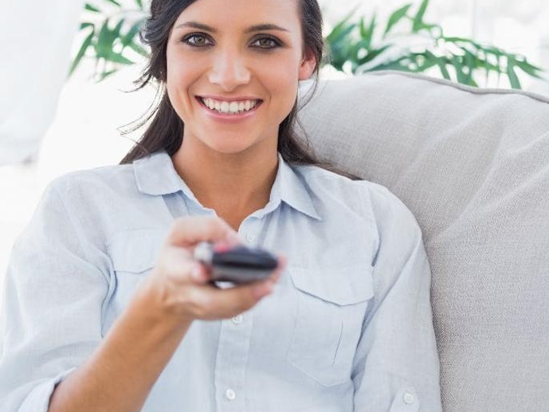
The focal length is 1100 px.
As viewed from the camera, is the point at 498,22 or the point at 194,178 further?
the point at 498,22

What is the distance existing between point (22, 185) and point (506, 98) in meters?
1.82

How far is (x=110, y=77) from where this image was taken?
3.09 meters

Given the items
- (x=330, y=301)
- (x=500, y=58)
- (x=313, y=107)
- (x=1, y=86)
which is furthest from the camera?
(x=500, y=58)

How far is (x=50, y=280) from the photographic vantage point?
4.44 ft

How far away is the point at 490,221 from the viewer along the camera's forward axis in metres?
1.48

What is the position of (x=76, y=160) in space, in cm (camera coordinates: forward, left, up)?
(309, 56, 13)

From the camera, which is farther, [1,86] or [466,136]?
[1,86]

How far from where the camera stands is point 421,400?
55.7 inches

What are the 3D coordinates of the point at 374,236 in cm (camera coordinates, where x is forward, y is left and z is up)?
(154, -14, -4)

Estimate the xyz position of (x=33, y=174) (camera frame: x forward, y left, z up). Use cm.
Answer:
(311, 69, 9)

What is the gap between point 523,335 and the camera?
1389 millimetres

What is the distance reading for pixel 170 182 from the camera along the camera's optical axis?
1528 millimetres

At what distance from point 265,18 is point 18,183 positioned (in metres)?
1.82

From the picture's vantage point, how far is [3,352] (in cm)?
133

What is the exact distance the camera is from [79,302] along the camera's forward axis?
1.34m

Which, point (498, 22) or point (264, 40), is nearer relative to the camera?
point (264, 40)

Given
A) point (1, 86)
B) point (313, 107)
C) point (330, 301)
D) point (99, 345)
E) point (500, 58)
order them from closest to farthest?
1. point (99, 345)
2. point (330, 301)
3. point (313, 107)
4. point (1, 86)
5. point (500, 58)

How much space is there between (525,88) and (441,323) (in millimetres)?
1593

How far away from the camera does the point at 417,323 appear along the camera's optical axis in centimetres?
147

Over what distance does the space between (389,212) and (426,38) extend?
46.0 inches

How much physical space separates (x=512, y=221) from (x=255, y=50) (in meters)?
0.41

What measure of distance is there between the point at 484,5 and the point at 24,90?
1272mm
